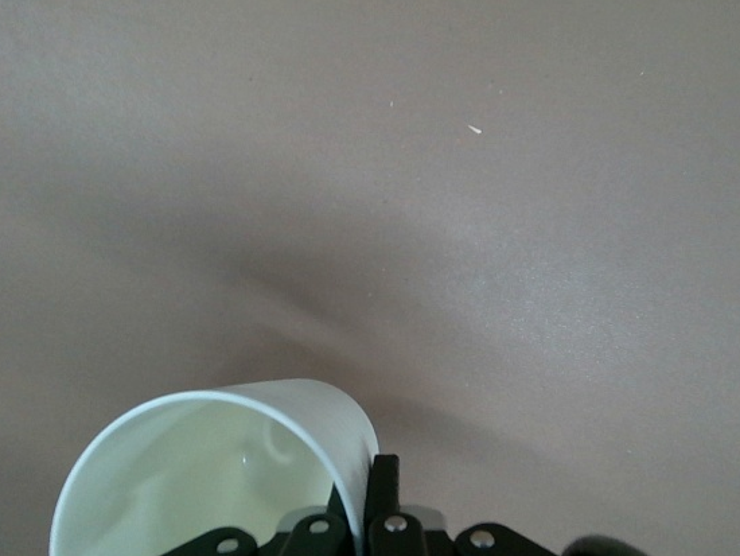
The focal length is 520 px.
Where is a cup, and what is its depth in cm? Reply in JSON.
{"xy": [191, 463], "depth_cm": 18.8}
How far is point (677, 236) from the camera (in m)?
0.232
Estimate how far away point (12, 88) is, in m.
0.236
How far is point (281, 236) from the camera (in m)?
0.237
